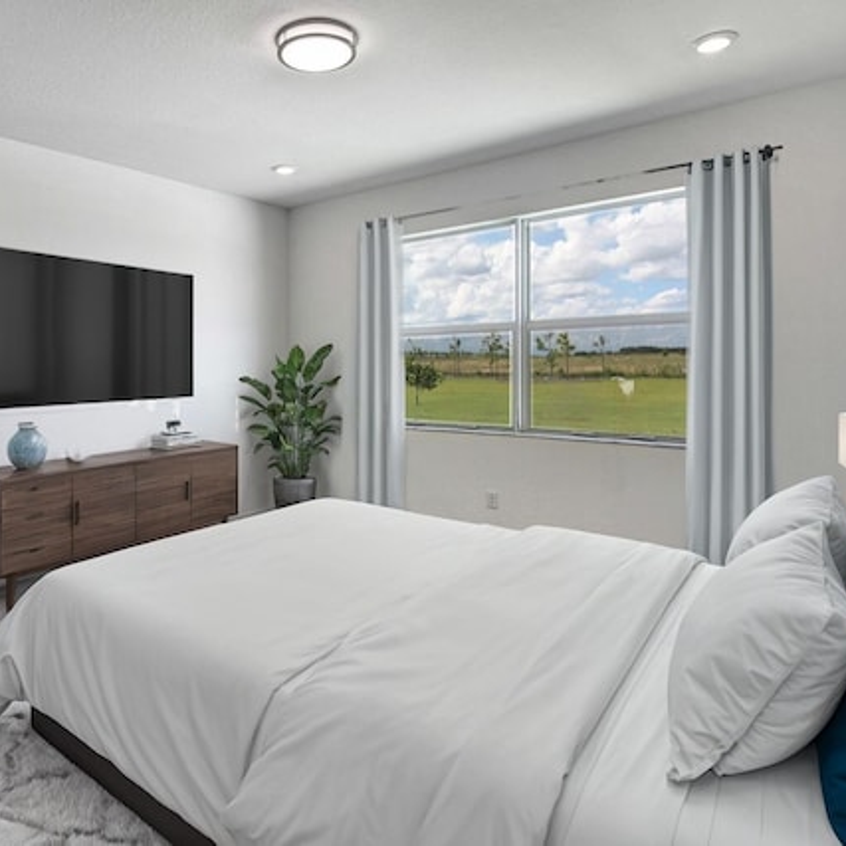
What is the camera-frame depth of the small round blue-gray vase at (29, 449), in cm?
363.7
